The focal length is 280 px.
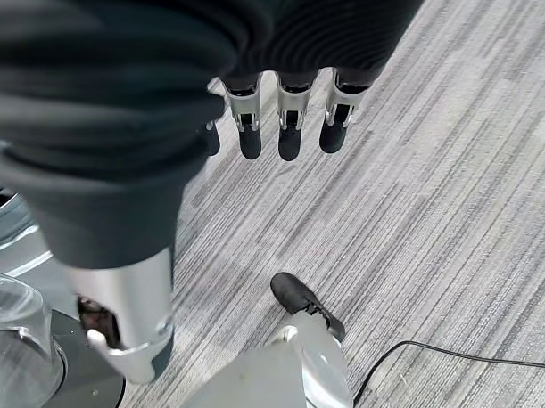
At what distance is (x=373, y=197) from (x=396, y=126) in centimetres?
17.5

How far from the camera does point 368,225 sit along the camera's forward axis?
2.016ft

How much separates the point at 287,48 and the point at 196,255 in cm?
65.5

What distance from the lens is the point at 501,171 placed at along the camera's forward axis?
593 mm

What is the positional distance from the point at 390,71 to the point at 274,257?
1.731ft

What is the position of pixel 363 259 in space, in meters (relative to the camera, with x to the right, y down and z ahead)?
(0.191, 0.118, 0.596)

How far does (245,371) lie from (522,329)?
545 millimetres

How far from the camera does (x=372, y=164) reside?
2.143 feet

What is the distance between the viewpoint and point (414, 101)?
675 millimetres

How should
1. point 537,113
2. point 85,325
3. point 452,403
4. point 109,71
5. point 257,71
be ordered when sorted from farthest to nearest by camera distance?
1. point 537,113
2. point 452,403
3. point 257,71
4. point 85,325
5. point 109,71

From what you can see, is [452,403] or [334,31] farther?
[452,403]

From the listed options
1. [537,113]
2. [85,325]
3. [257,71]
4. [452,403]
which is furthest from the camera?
[537,113]

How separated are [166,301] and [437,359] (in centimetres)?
62.0

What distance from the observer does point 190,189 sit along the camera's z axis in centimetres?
75.2

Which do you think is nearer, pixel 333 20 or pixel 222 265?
pixel 333 20

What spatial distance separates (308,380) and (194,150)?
0.959 ft

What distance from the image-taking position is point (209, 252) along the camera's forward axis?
26.59 inches

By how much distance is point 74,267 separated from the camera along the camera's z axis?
0.200ft

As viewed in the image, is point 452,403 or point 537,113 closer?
point 452,403

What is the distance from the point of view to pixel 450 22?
71.2 cm

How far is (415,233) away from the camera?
59.3 centimetres

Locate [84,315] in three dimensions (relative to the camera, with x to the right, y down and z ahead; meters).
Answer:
(-0.046, 0.027, 0.066)

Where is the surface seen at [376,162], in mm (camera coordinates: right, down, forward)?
(234, -93, 653)
